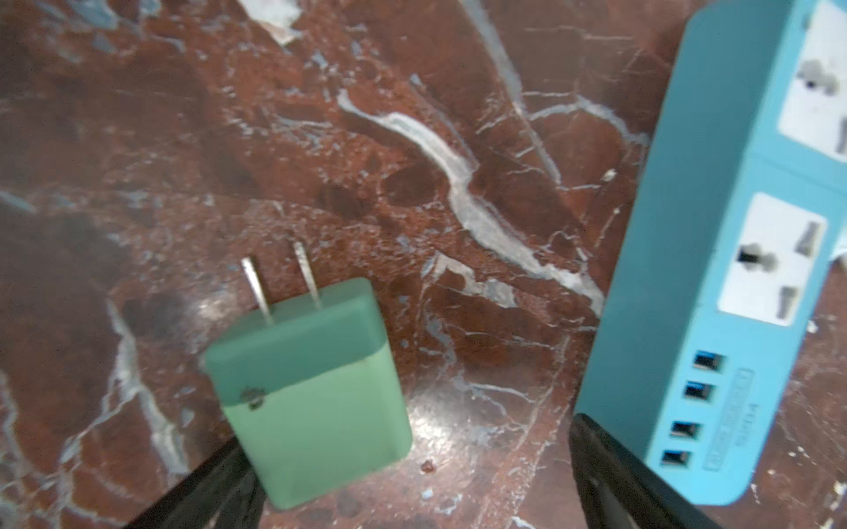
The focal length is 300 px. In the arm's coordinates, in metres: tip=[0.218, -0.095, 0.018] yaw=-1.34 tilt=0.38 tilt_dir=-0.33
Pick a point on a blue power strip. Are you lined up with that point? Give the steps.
Blue power strip: pixel (736, 221)
Going straight down, the gripper lands at: (411, 408)
Offset right in the picture ~ 0.090 m
Offset up in the picture ~ 0.063 m
Picture right, in the arm's axes = (cos(yaw), sin(yaw)) = (cos(-1.34), sin(-1.34)) = (0.229, -0.973)
Picture up, in the arm's axes = (-sin(yaw), cos(yaw)) = (0.973, 0.229)
Move = offset right * picture right + offset up * picture up = 0.090 * (0.229, -0.973) + 0.063 * (0.973, 0.229) = (0.082, -0.073) m
Target = tip + move = (0.218, -0.095) + (0.082, -0.073) = (0.300, -0.168) m
Length of the move = sqrt(0.082**2 + (-0.073)**2) = 0.110 m
Lined up (within 0.02 m)? 0.110 >= 0.02, so no
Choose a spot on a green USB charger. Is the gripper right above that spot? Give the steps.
Green USB charger: pixel (301, 371)
Going straight down, the gripper lands at: (411, 408)
Offset right in the picture ~ -0.032 m
Offset up in the picture ~ 0.029 m
Picture right, in the arm's axes = (cos(yaw), sin(yaw)) = (cos(-1.34), sin(-1.34)) = (0.229, -0.973)
Picture up, in the arm's axes = (-sin(yaw), cos(yaw)) = (0.973, 0.229)
Move = offset right * picture right + offset up * picture up = -0.032 * (0.229, -0.973) + 0.029 * (0.973, 0.229) = (0.021, 0.038) m
Target = tip + move = (0.218, -0.095) + (0.021, 0.038) = (0.239, -0.057) m
Length of the move = sqrt(0.021**2 + 0.038**2) = 0.043 m
Lined up (within 0.02 m)? 0.043 >= 0.02, so no
